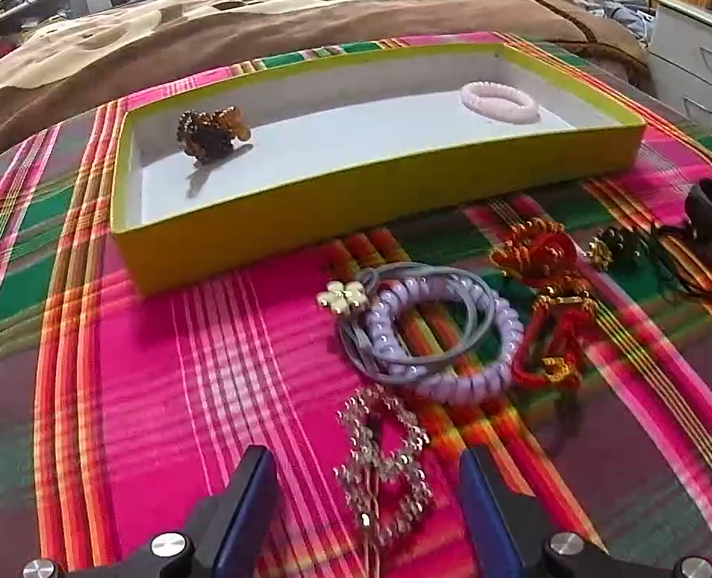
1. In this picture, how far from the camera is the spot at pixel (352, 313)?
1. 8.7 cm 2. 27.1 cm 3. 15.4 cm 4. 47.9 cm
3
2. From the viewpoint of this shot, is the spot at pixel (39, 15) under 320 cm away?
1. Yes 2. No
1
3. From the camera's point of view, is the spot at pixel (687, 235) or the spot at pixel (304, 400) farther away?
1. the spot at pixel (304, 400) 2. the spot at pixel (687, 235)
2
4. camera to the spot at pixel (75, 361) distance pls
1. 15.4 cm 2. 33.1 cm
1
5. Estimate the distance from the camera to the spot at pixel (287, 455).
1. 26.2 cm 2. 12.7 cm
2
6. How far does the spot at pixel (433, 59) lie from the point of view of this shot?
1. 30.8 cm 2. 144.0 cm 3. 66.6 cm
1
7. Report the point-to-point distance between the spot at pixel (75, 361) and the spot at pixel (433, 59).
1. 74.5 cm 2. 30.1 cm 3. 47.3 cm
2
